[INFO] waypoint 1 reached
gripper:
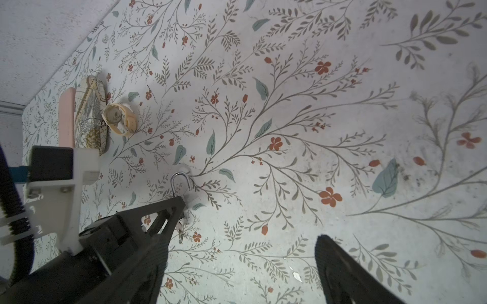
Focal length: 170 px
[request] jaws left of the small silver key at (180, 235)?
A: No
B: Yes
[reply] A
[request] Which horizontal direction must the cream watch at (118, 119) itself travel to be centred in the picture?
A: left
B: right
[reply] B
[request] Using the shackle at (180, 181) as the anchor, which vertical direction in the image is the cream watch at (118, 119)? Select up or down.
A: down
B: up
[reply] B
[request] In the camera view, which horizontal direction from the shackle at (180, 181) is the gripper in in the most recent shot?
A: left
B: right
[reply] B
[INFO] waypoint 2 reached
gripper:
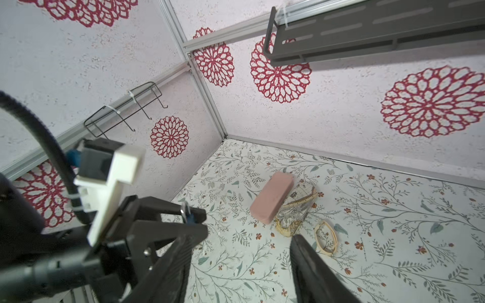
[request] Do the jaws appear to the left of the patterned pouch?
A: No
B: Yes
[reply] B
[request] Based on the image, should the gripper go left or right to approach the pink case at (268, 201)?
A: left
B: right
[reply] B
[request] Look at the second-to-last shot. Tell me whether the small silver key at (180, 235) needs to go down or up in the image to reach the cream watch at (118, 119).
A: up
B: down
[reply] A
